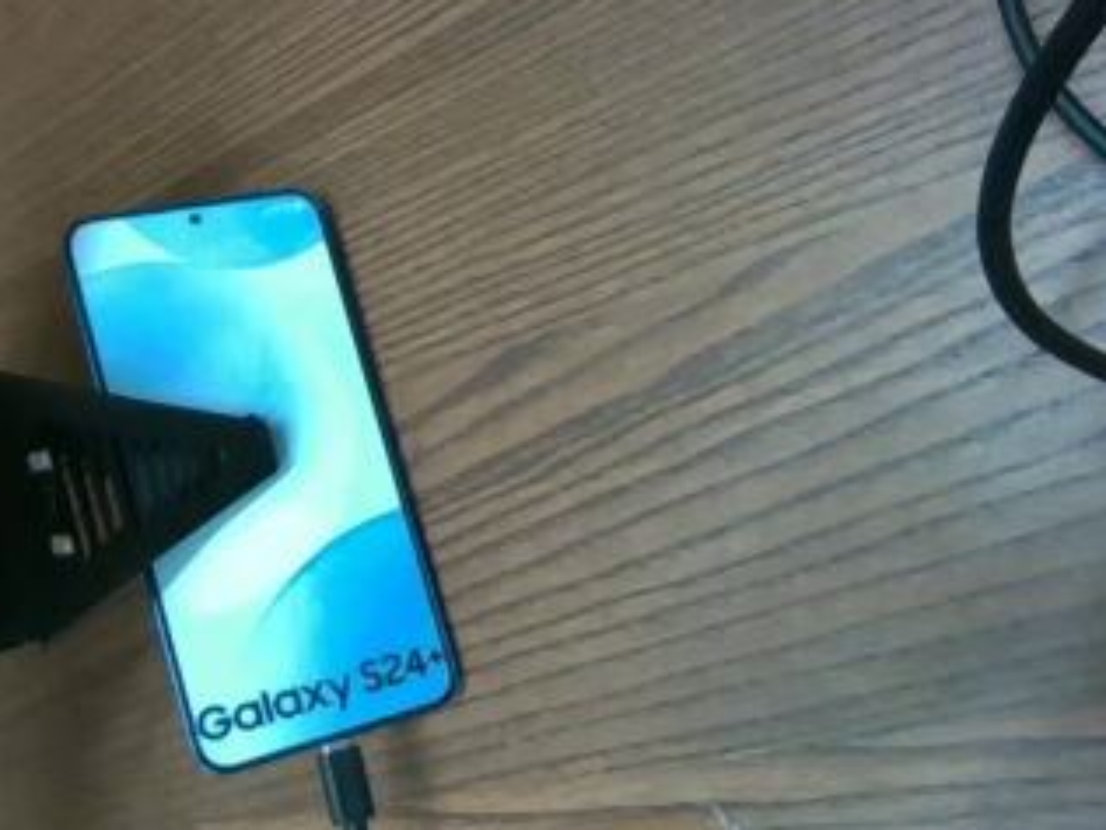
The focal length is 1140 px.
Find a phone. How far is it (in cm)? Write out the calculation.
Position in the image: (302, 614)
Edges: (188, 207), (333, 737)
Size in the image = sqrt((333 - 188)^2 + (737 - 207)^2) = 549 px
Actual size ≈ 15.9 cm
Distance from the camera = focal length * actual size / size in the image = 1140 * 15.9 / 549 = 33.0 cm
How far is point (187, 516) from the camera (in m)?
0.300
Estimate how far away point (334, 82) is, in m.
0.343
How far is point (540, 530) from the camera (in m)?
0.313
